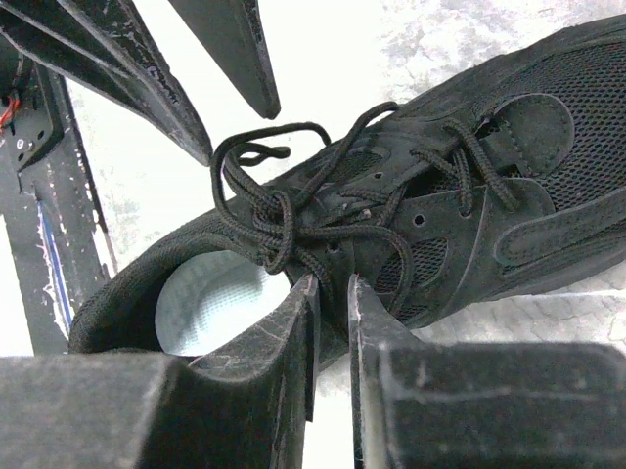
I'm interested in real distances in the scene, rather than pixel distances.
point (572, 297)–point (21, 226) distance: 45.9 centimetres
point (572, 297) z-depth: 18.1 centimetres
depth at point (46, 424): 3.2 centimetres
point (486, 329) depth estimate: 20.0 centimetres
point (21, 226) observed depth: 42.2 centimetres
point (433, 50) depth (from camera): 22.5 centimetres
